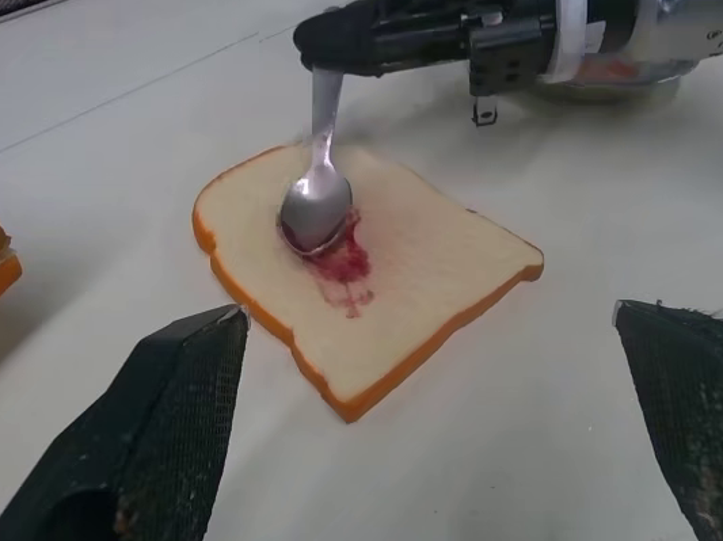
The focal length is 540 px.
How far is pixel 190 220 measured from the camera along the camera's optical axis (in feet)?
0.823

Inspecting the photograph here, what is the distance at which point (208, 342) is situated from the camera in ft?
0.270

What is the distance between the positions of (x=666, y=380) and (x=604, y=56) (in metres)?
0.205

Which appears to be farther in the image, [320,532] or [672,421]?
[320,532]

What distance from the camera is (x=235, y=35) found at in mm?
385

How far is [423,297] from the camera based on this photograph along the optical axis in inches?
8.28

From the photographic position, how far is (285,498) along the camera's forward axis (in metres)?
0.165

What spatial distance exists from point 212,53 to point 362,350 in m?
0.263

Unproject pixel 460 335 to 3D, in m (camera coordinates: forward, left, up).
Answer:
(0.206, -0.038, -0.025)

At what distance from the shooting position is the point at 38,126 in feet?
1.006

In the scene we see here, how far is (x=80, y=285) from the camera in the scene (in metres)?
0.225

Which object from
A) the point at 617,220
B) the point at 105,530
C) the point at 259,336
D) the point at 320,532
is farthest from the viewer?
the point at 617,220

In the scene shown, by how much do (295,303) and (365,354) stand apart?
37 mm

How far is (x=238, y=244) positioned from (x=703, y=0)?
0.692 ft

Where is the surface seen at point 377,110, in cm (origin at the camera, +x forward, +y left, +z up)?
(31.4, -0.9, 9.2)

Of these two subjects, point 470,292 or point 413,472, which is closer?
point 413,472

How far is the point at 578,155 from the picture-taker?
0.284 m

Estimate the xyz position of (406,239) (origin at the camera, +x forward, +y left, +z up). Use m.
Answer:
(0.232, -0.019, 0.013)

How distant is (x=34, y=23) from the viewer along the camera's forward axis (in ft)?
1.312

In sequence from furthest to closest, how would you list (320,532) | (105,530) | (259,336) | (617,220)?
(617,220), (259,336), (320,532), (105,530)

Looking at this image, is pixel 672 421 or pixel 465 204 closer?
pixel 672 421

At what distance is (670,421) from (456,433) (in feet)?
0.348

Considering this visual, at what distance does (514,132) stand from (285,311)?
0.173 m
